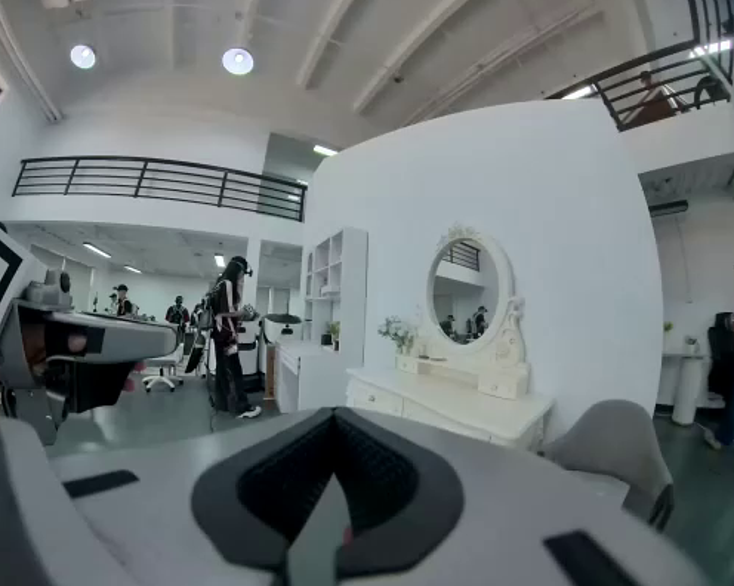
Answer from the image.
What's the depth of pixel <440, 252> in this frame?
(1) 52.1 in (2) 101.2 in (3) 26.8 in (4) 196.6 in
1
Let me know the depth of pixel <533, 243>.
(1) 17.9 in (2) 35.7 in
2
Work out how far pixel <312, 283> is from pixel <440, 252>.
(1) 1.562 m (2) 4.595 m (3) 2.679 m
1
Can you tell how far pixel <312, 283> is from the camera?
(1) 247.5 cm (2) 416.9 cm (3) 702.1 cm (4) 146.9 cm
1
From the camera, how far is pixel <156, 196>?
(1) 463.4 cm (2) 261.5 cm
2
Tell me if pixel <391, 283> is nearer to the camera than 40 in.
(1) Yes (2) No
2
